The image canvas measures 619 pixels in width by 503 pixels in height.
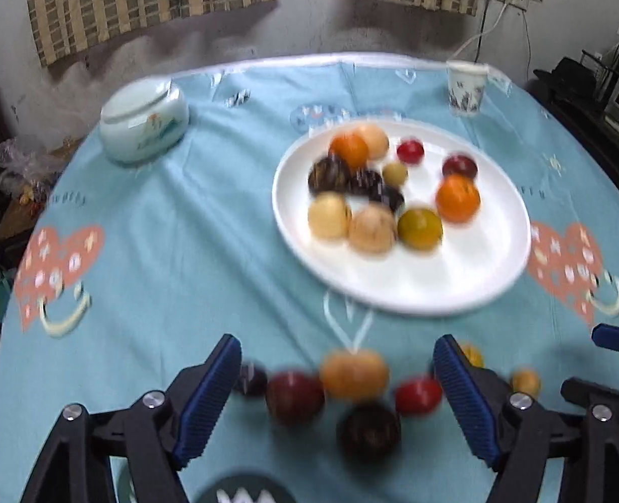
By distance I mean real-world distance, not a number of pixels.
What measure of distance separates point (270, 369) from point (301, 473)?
78 mm

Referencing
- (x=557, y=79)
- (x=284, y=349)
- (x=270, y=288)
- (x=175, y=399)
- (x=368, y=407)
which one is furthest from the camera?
(x=557, y=79)

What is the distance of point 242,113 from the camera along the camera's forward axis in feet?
1.360

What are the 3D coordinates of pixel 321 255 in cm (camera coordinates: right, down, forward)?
(1.0, 0.3, 25.7)

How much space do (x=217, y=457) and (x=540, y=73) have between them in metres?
1.490

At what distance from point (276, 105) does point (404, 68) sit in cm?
28.5

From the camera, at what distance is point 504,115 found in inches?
16.78

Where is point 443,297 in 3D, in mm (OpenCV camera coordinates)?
(108, 37, 232)

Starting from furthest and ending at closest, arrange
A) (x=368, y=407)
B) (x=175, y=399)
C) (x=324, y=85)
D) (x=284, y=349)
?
(x=324, y=85), (x=284, y=349), (x=368, y=407), (x=175, y=399)

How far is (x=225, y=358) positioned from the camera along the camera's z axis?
103 mm

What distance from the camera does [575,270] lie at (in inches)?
9.76

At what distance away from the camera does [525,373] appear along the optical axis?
7.06 inches

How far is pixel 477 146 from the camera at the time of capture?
14.42 inches

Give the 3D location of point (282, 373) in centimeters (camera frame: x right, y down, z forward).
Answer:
(-1.8, 7.6, 18.4)

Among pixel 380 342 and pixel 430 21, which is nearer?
pixel 380 342

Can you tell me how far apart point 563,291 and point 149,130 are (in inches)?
19.80

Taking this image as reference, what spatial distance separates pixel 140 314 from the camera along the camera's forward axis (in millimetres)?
235

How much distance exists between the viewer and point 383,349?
218mm

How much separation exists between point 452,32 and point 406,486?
1.267 metres

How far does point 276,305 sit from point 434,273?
0.439ft

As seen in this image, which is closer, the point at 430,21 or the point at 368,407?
the point at 368,407

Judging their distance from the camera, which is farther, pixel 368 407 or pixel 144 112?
pixel 144 112

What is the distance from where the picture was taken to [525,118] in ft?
1.377
